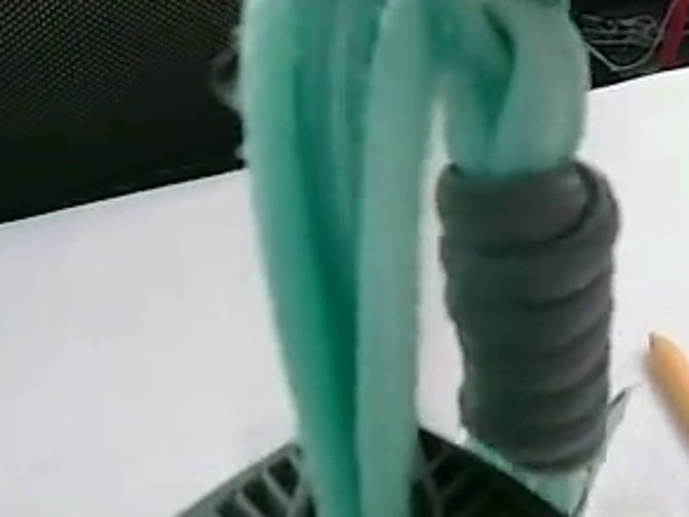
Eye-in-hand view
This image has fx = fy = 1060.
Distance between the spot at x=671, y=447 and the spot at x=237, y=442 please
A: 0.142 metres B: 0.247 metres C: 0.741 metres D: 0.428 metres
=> A
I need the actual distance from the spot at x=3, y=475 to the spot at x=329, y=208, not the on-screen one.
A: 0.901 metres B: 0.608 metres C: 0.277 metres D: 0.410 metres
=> C
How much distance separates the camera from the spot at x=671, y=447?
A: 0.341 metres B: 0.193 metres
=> A
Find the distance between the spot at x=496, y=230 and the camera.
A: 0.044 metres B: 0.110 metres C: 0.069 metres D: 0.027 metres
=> B
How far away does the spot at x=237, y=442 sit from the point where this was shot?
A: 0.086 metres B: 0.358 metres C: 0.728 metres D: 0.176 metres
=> B
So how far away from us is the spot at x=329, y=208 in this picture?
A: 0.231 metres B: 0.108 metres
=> B
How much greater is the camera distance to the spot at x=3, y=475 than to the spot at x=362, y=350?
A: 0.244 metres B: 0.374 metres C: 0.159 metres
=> A
